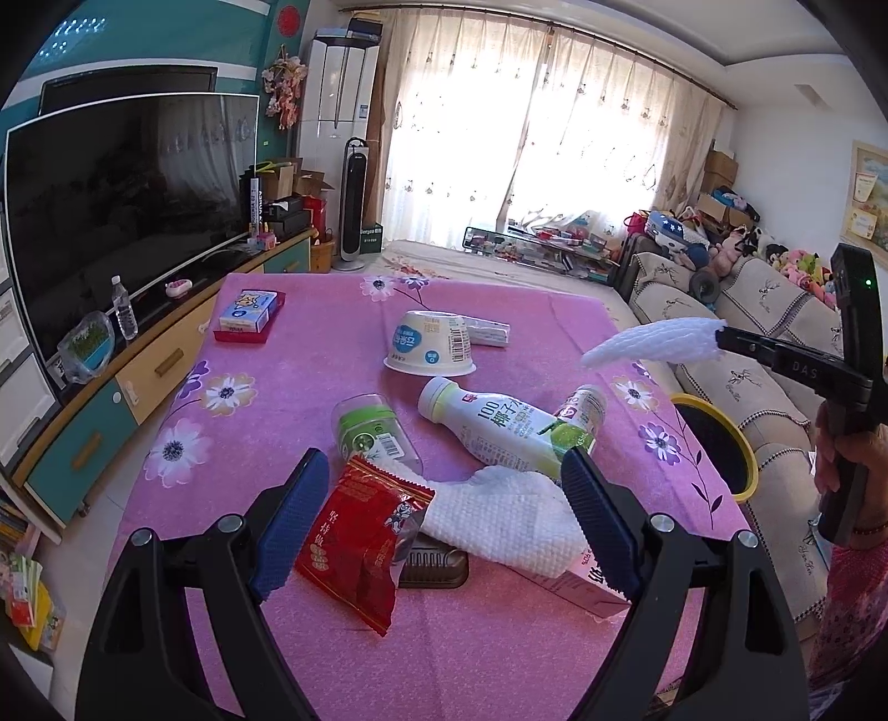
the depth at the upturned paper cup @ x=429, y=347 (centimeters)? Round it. Somewhere near 31 cm.
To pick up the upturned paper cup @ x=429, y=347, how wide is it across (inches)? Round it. Best guess: 3 in.
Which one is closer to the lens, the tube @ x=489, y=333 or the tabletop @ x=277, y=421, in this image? I'd say the tabletop.
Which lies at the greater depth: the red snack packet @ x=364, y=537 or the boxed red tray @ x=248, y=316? The boxed red tray is further away.
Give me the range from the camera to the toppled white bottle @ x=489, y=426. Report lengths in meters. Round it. I'd estimate 0.25 m.
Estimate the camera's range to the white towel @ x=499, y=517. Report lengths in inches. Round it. The camera is 8 in from the white towel @ x=499, y=517.
